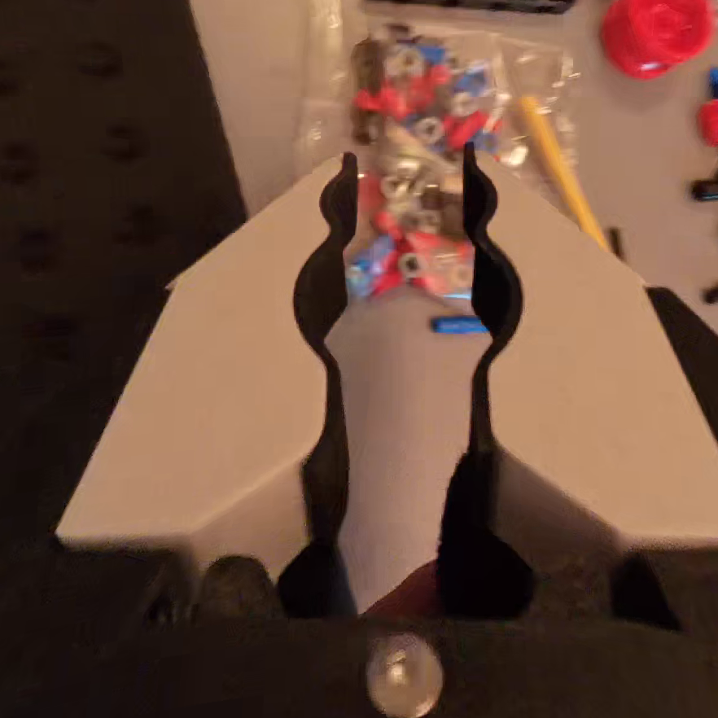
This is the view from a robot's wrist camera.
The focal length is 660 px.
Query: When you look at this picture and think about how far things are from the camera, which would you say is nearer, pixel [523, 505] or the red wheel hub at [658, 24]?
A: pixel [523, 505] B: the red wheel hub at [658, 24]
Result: A
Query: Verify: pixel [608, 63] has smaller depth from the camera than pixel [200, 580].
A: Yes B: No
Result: B
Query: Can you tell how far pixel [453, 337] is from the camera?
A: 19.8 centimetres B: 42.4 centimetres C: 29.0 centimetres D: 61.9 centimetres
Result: A
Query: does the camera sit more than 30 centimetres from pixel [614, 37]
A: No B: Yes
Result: A
